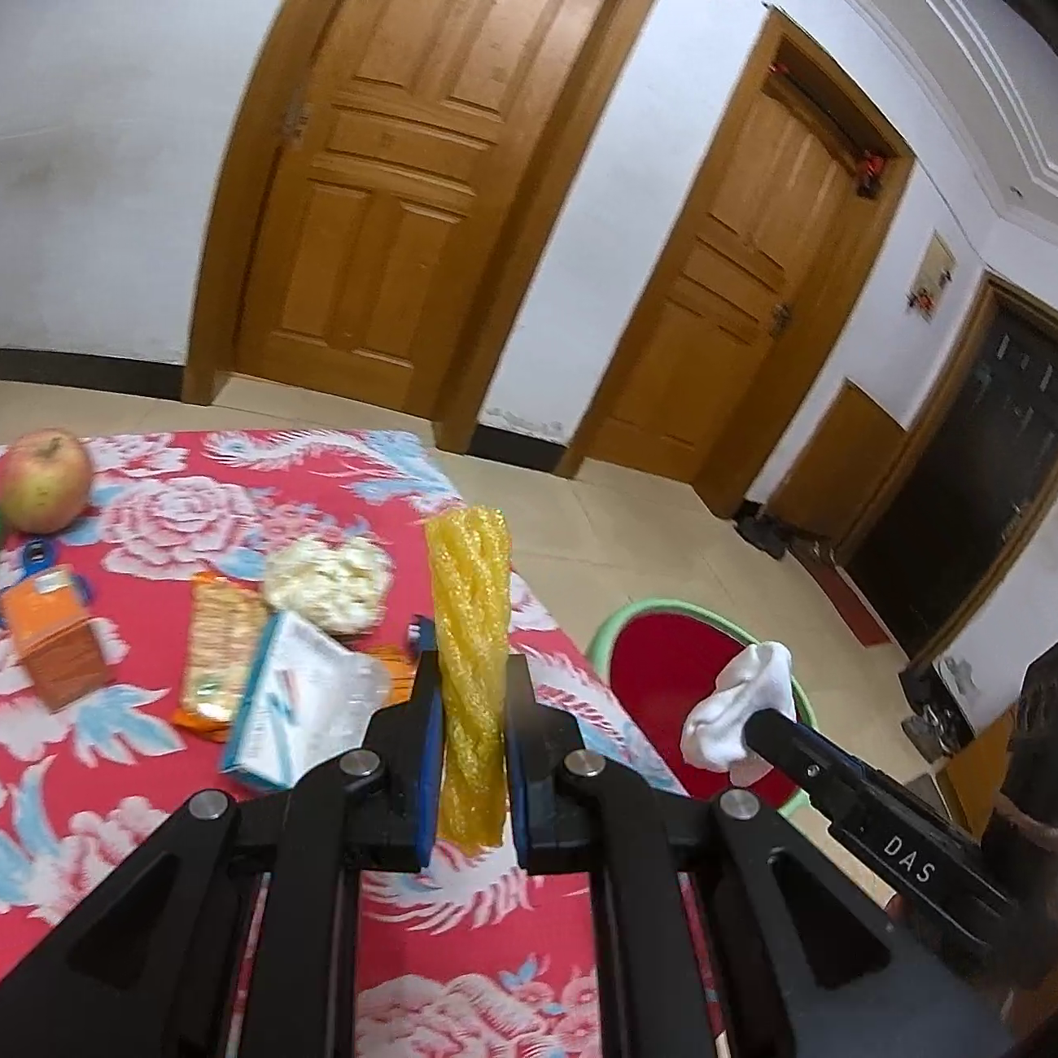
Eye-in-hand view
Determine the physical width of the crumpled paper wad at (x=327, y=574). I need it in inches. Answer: approx. 2.7 inches
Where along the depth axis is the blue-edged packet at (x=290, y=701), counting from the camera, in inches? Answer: approx. 8.0 inches
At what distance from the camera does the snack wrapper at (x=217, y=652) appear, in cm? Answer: approx. 21.9 centimeters
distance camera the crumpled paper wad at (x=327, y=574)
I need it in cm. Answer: approx. 26.2 centimeters
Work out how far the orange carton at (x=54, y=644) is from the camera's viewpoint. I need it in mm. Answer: approx. 157 millimeters
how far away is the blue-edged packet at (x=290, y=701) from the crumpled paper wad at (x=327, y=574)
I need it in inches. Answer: approx. 3.1 inches
